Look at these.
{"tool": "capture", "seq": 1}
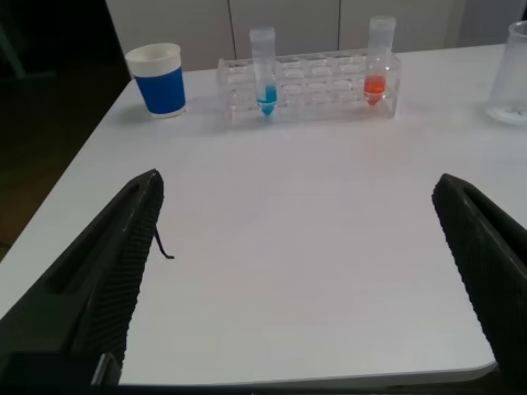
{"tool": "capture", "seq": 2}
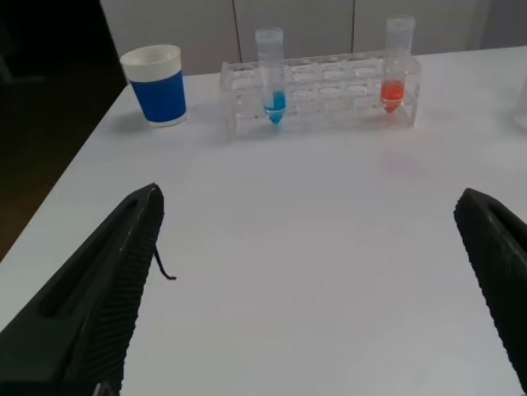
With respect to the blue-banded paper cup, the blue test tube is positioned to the right in the frame.
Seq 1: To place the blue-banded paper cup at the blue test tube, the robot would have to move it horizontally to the right in the image.
